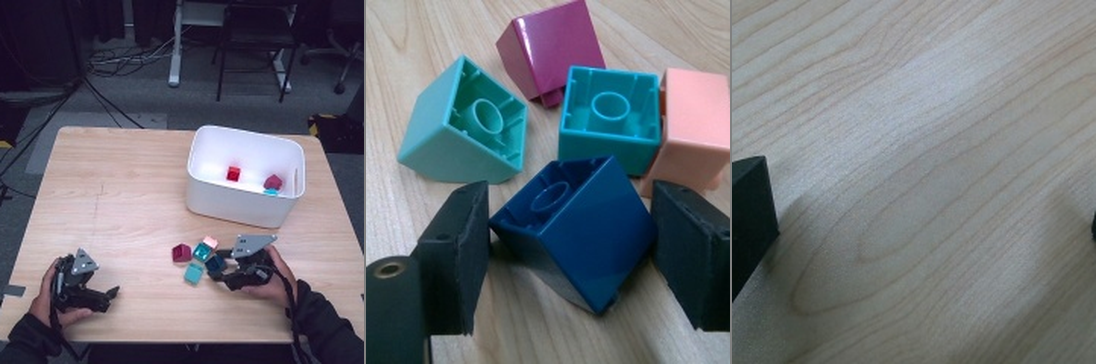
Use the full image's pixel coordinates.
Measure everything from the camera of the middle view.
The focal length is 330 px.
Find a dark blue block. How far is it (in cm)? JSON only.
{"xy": [579, 228], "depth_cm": 7.2}
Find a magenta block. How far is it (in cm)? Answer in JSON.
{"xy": [548, 46], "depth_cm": 12.4}
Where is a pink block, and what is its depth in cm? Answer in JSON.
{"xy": [695, 126], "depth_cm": 9.4}
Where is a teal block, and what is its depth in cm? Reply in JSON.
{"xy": [609, 120], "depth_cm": 10.5}
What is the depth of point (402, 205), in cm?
11.5
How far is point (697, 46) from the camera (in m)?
0.161
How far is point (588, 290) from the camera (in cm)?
7.4
